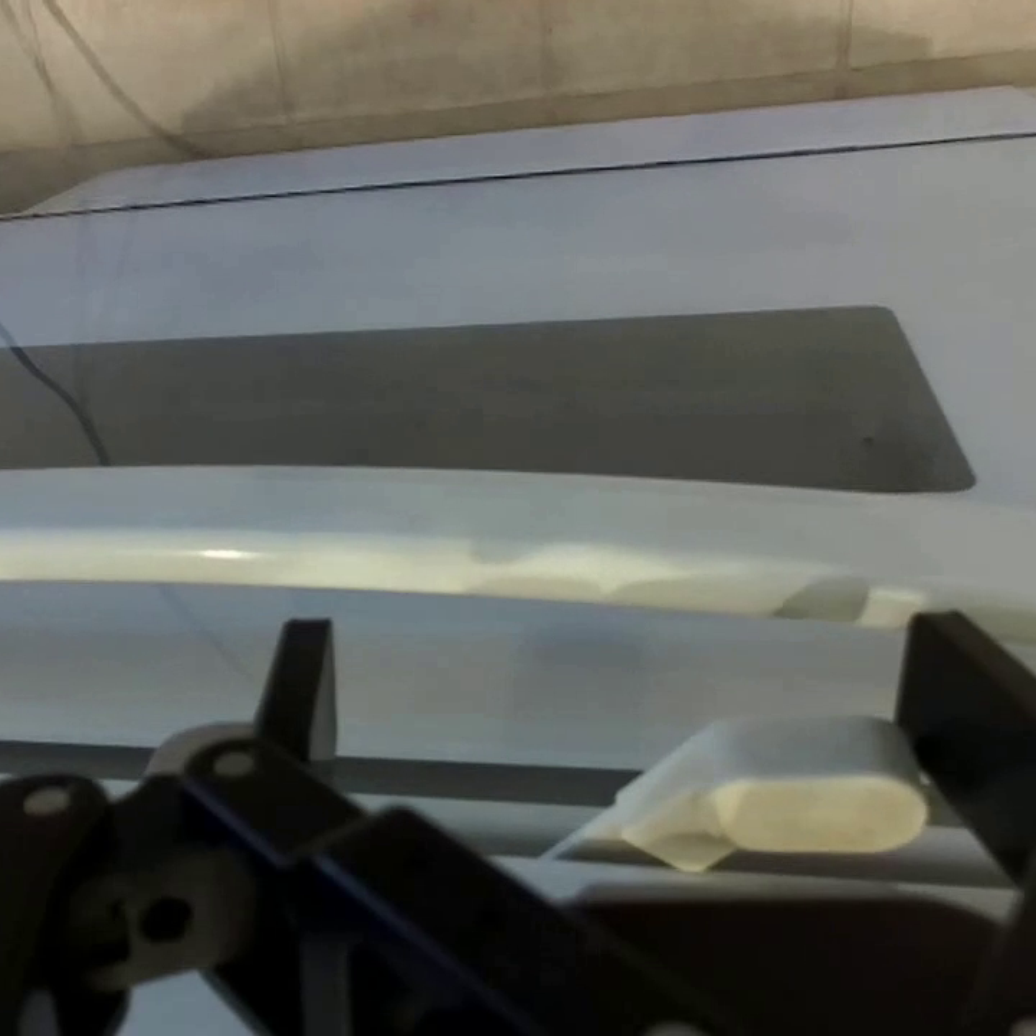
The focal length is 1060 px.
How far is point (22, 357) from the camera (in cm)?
48.0
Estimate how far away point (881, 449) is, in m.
0.31
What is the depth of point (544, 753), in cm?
21.8
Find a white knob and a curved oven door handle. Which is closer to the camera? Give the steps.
White knob: pixel (810, 813), depth: about 15.6 cm
Curved oven door handle: pixel (359, 559), depth: about 20.4 cm
Compare the depths: 15.6 < 20.4
Answer: white knob
